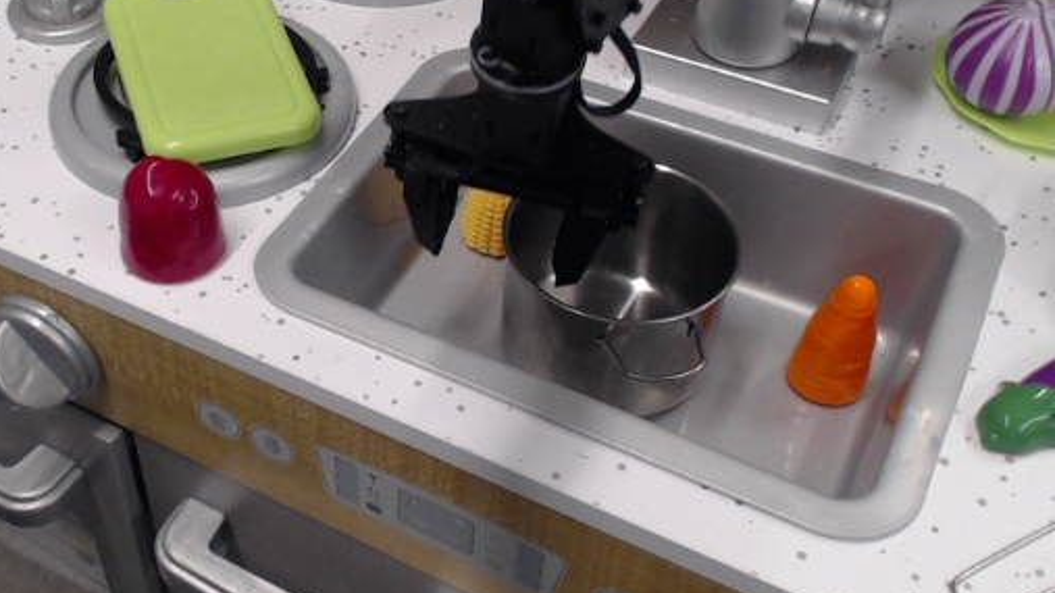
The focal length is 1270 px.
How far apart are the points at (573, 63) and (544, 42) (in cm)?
2.4
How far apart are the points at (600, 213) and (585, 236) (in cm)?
1.4
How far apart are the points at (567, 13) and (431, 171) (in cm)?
9.8
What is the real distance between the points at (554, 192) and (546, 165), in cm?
2.0
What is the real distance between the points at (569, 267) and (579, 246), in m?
0.016
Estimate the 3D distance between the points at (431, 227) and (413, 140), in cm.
3.7
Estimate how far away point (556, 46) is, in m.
0.423
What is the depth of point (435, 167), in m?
0.494
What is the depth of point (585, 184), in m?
0.490
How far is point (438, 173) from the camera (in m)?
0.492
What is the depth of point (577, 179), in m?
0.491
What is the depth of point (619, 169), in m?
0.471
